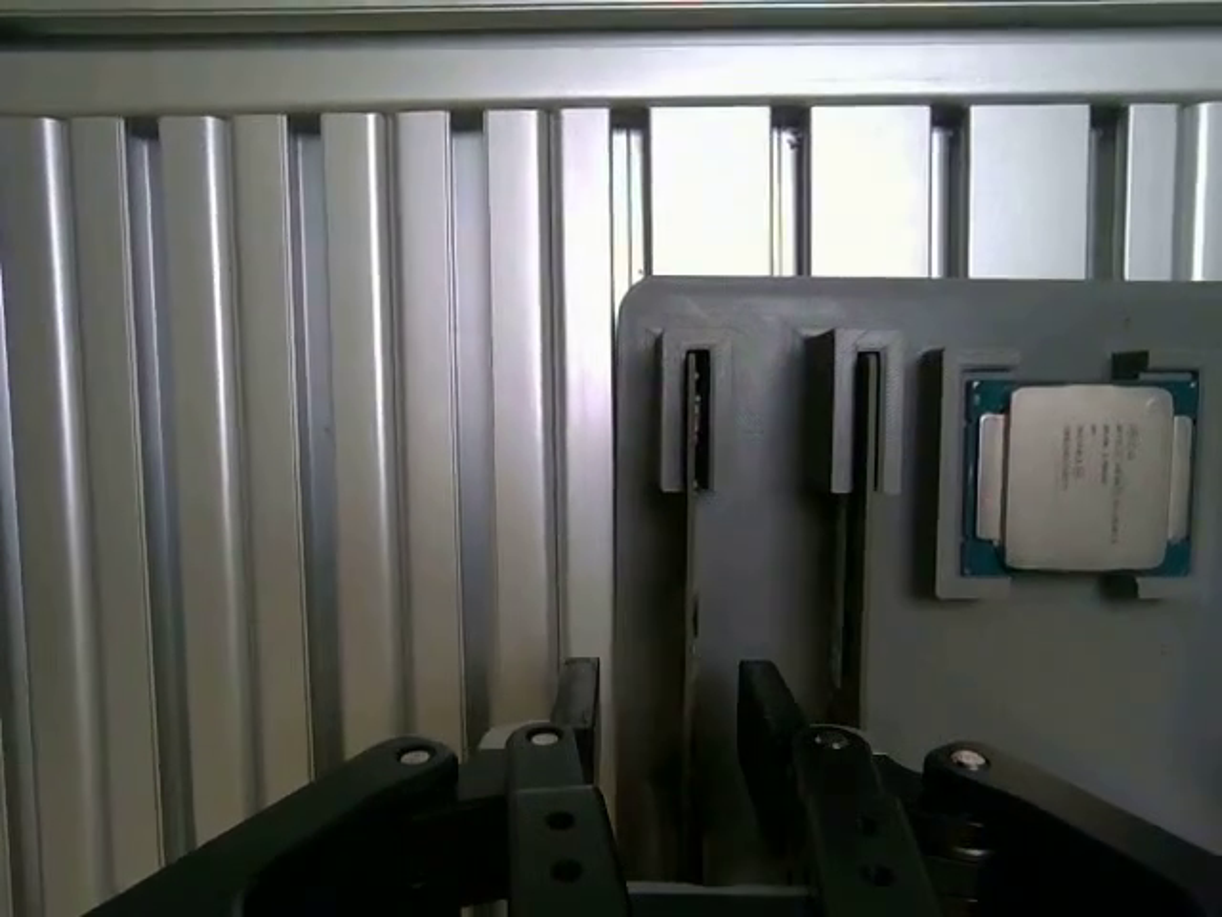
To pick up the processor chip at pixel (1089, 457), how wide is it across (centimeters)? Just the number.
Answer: 3.7
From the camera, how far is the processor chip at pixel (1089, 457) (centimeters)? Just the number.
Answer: 16.9
